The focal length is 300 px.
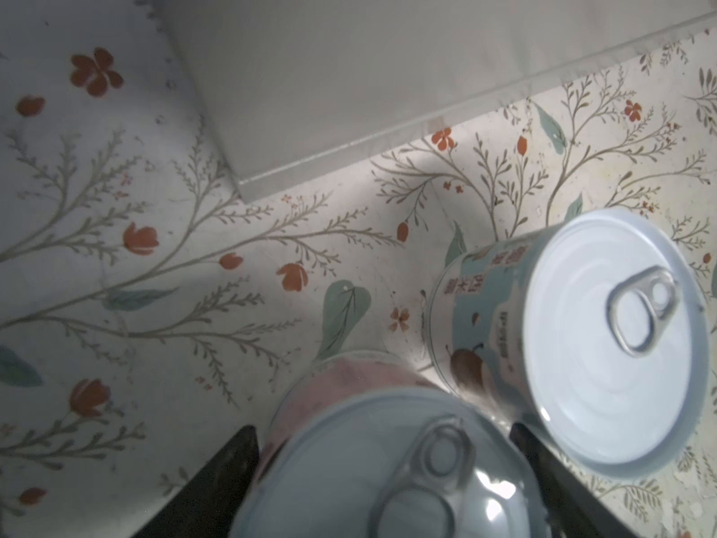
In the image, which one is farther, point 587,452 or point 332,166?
point 332,166

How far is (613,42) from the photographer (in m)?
0.140

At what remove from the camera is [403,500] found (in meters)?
0.067

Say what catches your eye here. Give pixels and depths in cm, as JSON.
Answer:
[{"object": "pink tin", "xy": [350, 447], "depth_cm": 6.8}]

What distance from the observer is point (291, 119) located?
0.084 m

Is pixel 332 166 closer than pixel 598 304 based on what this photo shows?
No

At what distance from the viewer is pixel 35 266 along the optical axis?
0.111 metres

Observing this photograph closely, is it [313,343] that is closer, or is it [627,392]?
[627,392]

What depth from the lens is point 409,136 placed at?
0.136 m

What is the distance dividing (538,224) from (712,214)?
0.145 metres

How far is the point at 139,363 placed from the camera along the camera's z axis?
115 mm

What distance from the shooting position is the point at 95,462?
0.360 ft

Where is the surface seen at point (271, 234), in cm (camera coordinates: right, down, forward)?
(-3.5, -1.3, 12.8)

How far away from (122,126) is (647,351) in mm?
197

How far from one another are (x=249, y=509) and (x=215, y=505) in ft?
0.042

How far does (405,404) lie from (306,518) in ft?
0.098

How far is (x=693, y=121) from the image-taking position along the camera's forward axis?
18.9 cm

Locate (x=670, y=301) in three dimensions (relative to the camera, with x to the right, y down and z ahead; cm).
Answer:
(10.5, 1.0, 9.3)
